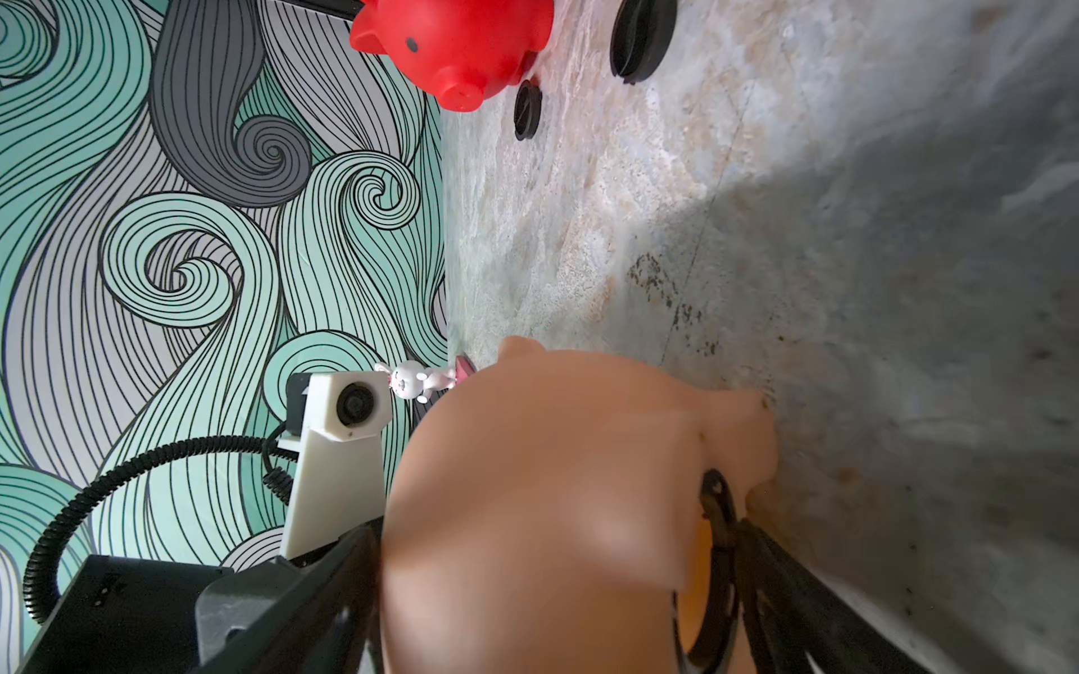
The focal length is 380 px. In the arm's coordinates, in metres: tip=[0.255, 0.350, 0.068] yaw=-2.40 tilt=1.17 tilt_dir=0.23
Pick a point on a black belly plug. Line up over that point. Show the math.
Black belly plug: pixel (644, 39)
Going straight down, the gripper lands at: (736, 499)
Gap right in the picture ≈ -0.038 m
Gap up in the picture ≈ 0.164 m
Picture right, in the arm's axes = (cos(yaw), sin(yaw)) = (cos(-2.40), sin(-2.40)) = (-0.737, -0.675)
Picture up, in the arm's axes = (-sin(yaw), cos(yaw)) = (0.675, -0.737)
Move = gap right × picture right + gap up × picture up = -0.038 × (-0.737, -0.675) + 0.164 × (0.675, -0.737) = (0.139, -0.095) m
New position = tip + move = (0.255, 0.350) + (0.139, -0.095) = (0.394, 0.255) m
Length of the move = √(0.139² + (-0.095)²) = 0.168 m
Lined up before moving (within 0.02 m)? 0.168 ≥ 0.02, so no
